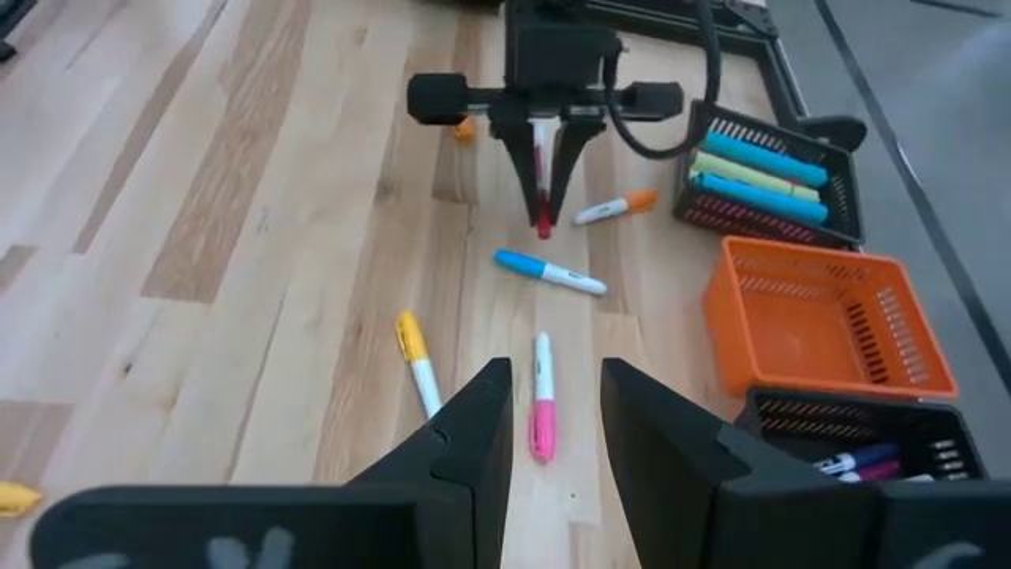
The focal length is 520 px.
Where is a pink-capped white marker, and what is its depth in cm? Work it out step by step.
Location: (542, 413)
Edge pixels: (542, 332), (542, 460)
Apparent size = 460 - 332 = 128 px
Real size ≈ 8.6 cm
Depth = focal length × real size / apparent size = 520 × 8.6 / 128 = 34.9 cm
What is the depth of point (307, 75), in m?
0.461
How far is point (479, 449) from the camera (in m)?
0.067
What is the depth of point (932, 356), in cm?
35.7
